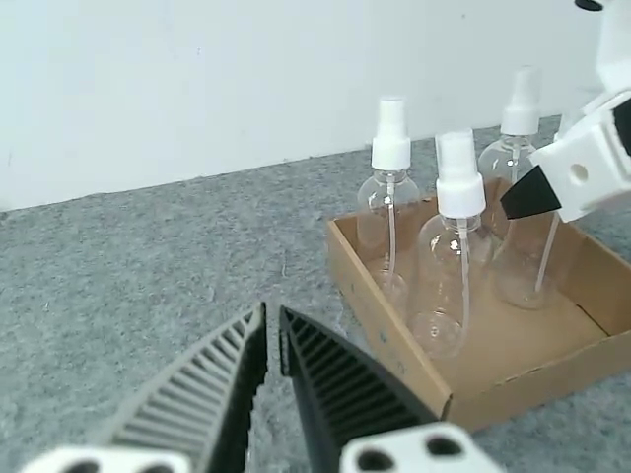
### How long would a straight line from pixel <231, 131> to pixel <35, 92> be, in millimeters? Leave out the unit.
172

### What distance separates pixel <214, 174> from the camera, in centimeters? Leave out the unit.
47.1

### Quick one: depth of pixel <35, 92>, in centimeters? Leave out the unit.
39.2

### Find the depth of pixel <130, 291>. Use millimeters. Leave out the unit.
324

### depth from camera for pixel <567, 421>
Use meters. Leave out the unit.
0.234

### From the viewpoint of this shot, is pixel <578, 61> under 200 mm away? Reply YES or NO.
NO

